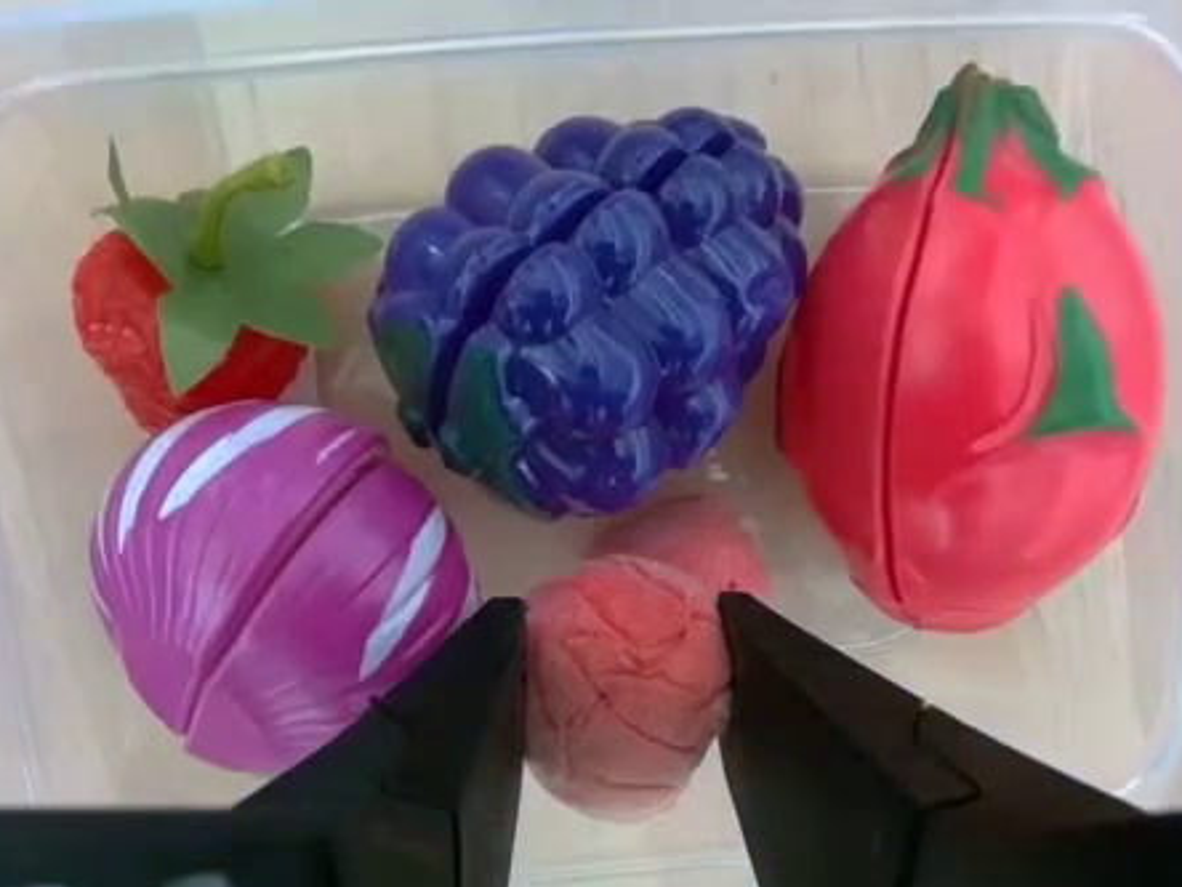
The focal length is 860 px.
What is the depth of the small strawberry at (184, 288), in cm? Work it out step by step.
Physical span: about 3.2 cm
Endpoints: (72, 286), (315, 292)
Span in pixels = sqrt((315 - 72)^2 + (292 - 286)^2) = 243 px
Depth = focal length * physical span / span in pixels = 860 * 3.2 / 243 = 11.3 cm
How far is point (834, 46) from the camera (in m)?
0.14
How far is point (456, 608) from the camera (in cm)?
10.8
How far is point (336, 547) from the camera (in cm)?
10.0
